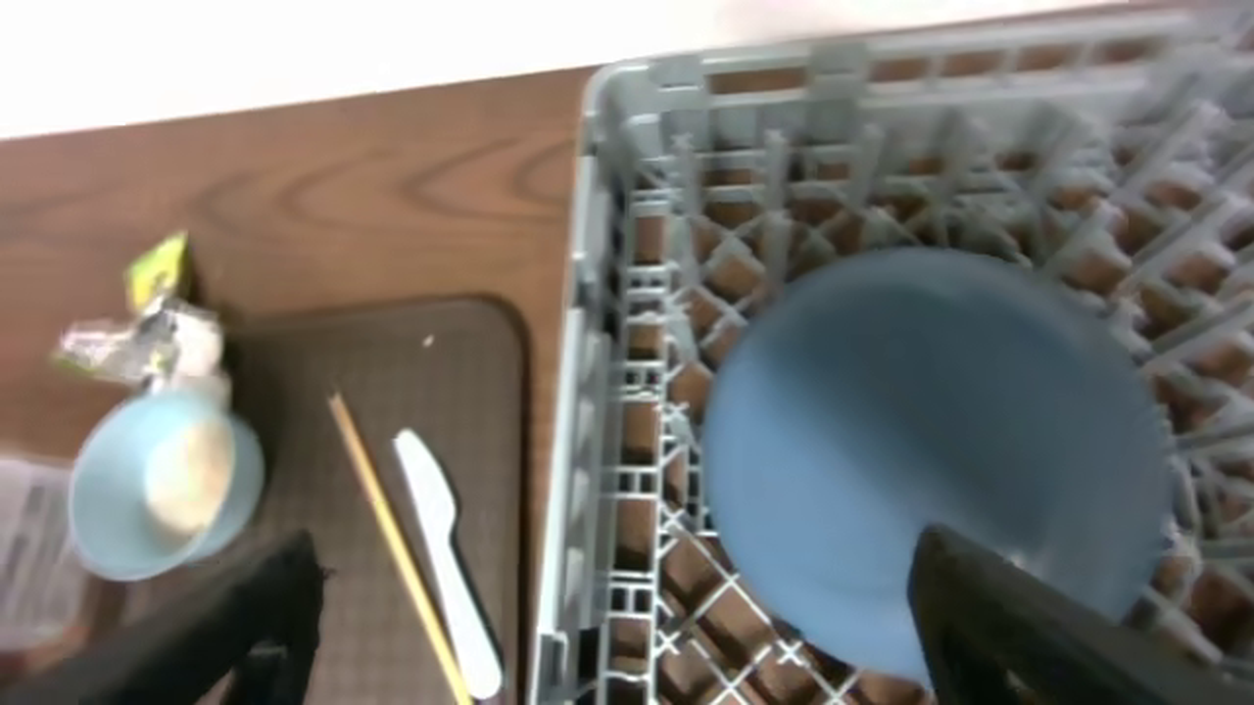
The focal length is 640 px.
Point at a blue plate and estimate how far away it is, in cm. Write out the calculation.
Location: (921, 451)
Edge pixels: (721, 533), (1143, 381)
Size in the image = sqrt((1143 - 721)**2 + (533 - 381)**2) = 449 px
Physical size ~ 18.0 cm
Depth = focal length * physical size / size in the image = 640 * 18.0 / 449 = 25.7 cm
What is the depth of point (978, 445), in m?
0.243
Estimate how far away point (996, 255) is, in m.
0.395
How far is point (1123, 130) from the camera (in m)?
0.393
